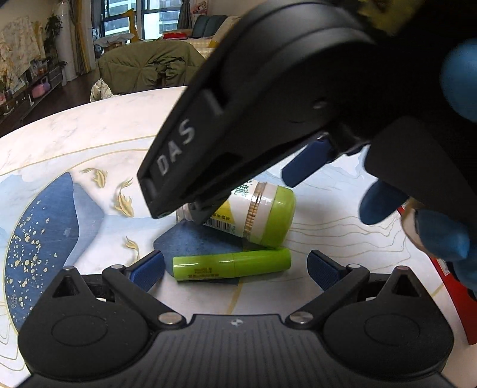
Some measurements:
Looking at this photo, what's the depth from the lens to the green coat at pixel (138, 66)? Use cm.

Depth: 82.5cm.

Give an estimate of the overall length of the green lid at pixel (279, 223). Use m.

Best guess, 0.041m.

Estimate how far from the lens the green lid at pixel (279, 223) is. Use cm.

Somewhere near 14.2cm.

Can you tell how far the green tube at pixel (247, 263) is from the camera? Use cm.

14.4cm, roughly.

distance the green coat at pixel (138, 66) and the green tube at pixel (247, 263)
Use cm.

It comes to 104.7cm.

